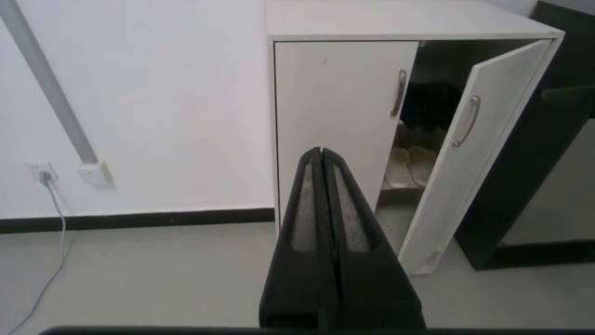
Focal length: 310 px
1. How much more distant than the surface at (536,72) is the surface at (242,135)?
13 in
2. I want to know how far the surface at (335,110) is from the camera.
21 in
3. what depth is the surface at (257,219) at
42 in
4. How far away from the viewer does the surface at (252,128) sit?
33 in
5. For this image, determine the depth of the surface at (112,227).
41 in
6. distance from camera to the surface at (415,254)?
30 in
